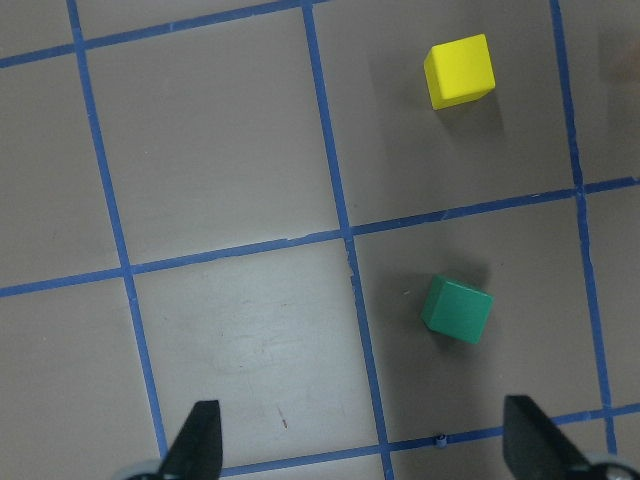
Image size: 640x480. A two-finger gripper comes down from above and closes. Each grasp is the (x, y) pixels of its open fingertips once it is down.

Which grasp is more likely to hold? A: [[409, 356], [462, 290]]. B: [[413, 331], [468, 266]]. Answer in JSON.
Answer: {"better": "B", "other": "finger_hits_object"}

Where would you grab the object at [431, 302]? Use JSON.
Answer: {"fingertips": [[448, 267], [450, 342]]}

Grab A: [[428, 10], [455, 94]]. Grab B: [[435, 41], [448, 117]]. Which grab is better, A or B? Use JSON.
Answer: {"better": "B", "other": "finger_hits_object"}

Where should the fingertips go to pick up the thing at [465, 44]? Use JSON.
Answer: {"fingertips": [[443, 120], [463, 31]]}

